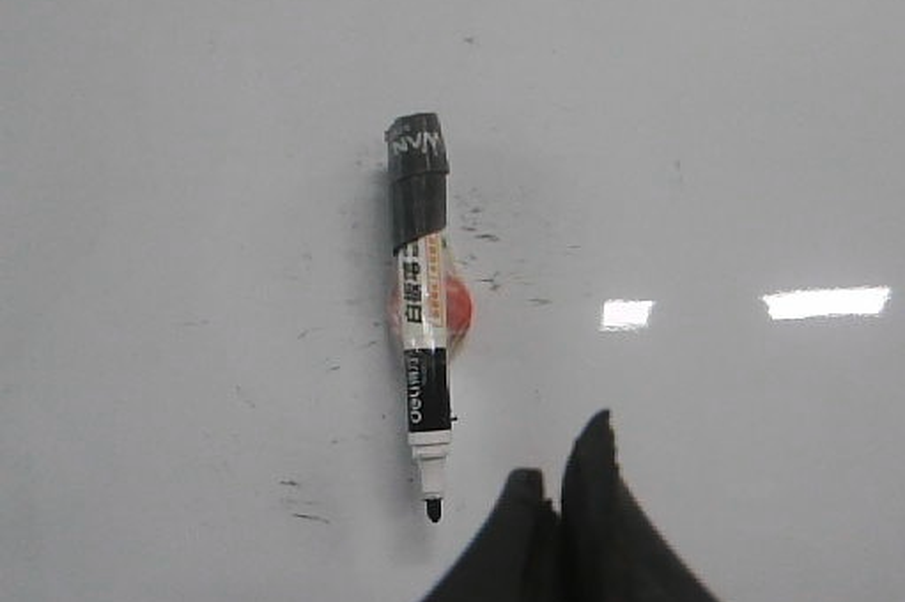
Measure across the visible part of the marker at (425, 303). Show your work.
Physical size ≈ 13.8 cm
Edges: (414, 116), (439, 517)
Size in pixels = √((439 - 414)² + (517 - 116)²) = 402 px
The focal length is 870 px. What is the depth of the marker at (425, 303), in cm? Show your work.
Depth = focal length · physical size / size in pixels = 870 · 13.8 / 402 = 29.9 cm
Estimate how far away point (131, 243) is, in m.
0.316
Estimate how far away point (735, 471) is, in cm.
31.9
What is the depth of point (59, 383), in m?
0.311
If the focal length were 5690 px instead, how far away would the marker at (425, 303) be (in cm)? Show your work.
Depth = focal length · physical size / size in pixels = 5690 · 13.8 / 402 = 195.3 cm
